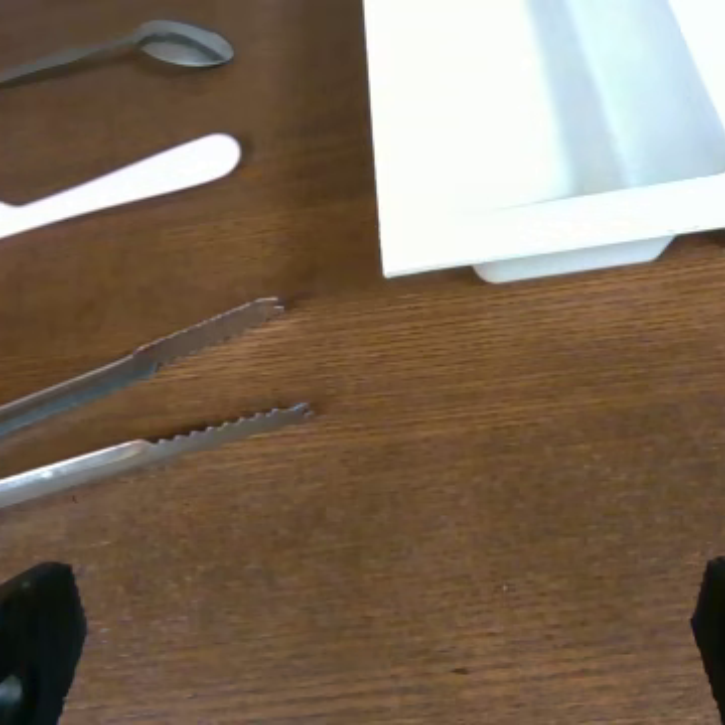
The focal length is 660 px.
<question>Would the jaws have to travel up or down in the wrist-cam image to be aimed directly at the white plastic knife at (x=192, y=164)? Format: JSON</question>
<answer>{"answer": "up"}</answer>
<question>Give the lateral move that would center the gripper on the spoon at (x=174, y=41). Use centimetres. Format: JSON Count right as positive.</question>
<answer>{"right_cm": -9.8}</answer>
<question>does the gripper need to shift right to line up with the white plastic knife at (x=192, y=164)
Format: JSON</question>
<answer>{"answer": false}</answer>
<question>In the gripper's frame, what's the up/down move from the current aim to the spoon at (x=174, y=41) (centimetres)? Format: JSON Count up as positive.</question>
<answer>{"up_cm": 7.4}</answer>
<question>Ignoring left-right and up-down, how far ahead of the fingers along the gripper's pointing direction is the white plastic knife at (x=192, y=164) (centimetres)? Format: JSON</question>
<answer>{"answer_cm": 19.3}</answer>
